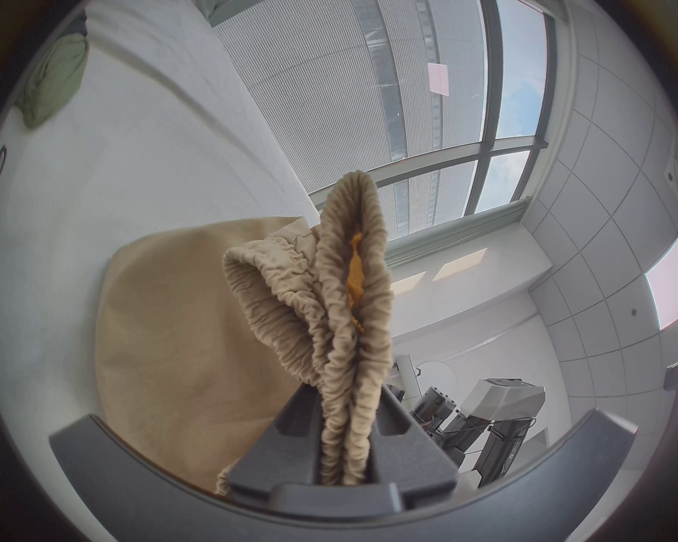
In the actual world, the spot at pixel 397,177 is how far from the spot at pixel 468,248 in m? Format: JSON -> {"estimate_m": 1.42}
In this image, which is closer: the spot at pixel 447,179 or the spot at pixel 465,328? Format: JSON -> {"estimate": "spot at pixel 447,179"}
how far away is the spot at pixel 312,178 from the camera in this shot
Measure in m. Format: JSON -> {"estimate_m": 1.25}
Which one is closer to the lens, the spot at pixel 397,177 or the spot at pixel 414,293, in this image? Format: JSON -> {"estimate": "spot at pixel 397,177"}
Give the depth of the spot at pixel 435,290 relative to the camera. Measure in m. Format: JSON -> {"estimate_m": 1.90}
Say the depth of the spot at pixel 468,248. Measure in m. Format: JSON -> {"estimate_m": 1.96}
